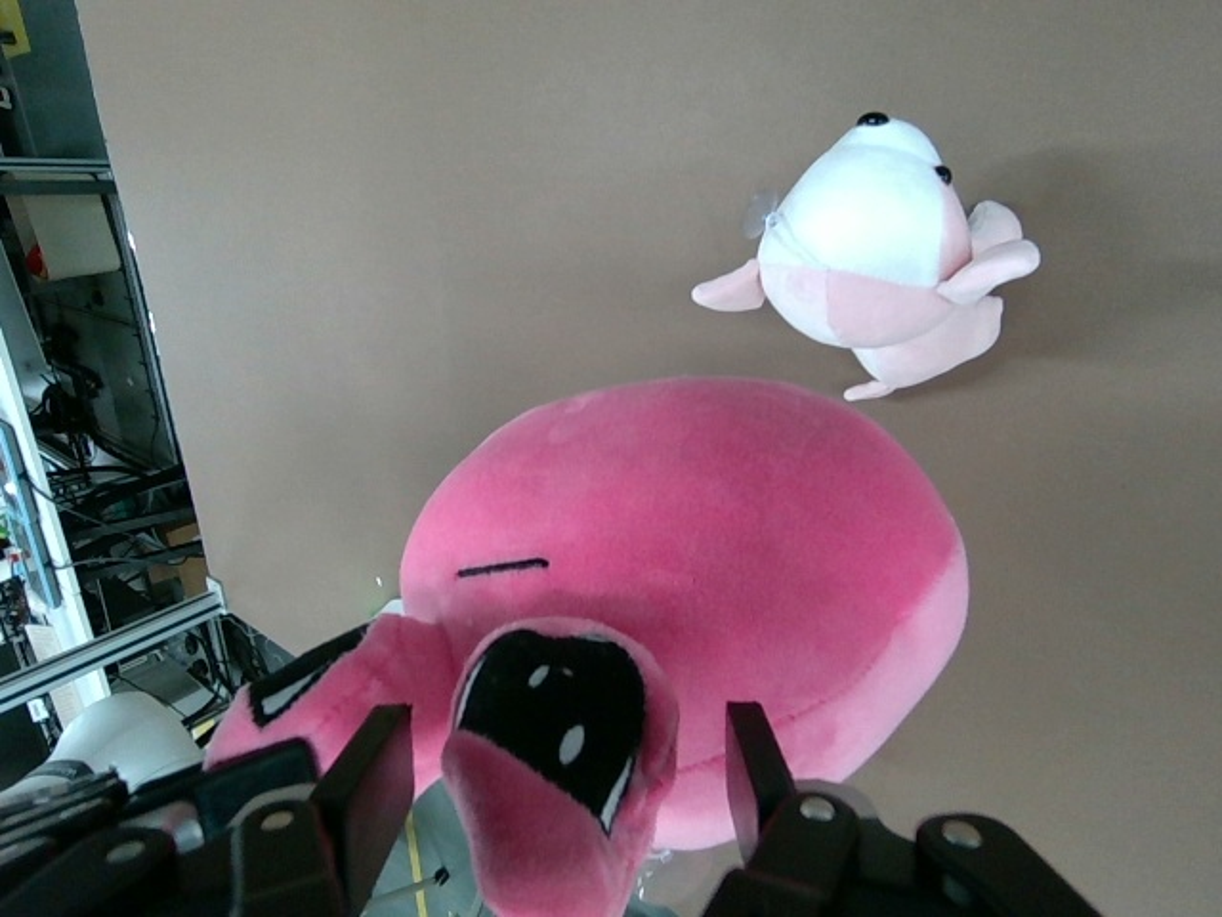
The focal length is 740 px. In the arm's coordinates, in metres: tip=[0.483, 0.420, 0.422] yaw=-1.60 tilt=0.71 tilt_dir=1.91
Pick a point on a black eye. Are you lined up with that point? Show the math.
Black eye: at (554, 717)
Spot straight below the gripper: (566, 730)
Gap right in the picture ~ -0.002 m
Gap up in the picture ~ 0.004 m
Picture right, in the arm's axes = (cos(yaw), sin(yaw)) = (cos(-1.60), sin(-1.60)) = (-0.029, -1.000)
Picture up, in the arm's axes = (-sin(yaw), cos(yaw)) = (1.000, -0.029)
Move = gap right * picture right + gap up * picture up = -0.002 * (-0.029, -1.000) + 0.004 * (1.000, -0.029) = (0.004, 0.002) m
Goal = tip + move = (0.483, 0.420) + (0.004, 0.002) = (0.487, 0.422) m
Distance to move = sqrt(0.004**2 + 0.002**2) = 0.004 m
Lined up (within 0.02 m)? 0.004 < 0.02, so yes
